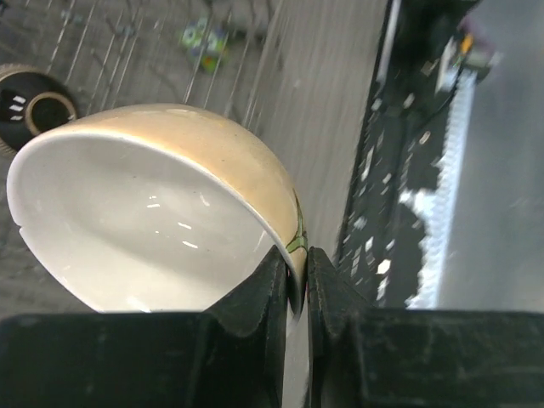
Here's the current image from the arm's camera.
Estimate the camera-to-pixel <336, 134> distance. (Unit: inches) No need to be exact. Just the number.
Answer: 19
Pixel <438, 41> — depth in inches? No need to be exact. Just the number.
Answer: 16
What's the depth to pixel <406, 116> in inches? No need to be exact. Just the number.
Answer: 19
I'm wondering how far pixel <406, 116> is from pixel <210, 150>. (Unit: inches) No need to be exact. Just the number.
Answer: 17
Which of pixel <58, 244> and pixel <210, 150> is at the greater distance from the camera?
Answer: pixel <58, 244>
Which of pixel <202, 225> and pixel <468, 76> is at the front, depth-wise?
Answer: pixel <202, 225>
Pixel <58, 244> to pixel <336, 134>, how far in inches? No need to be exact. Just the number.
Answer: 15
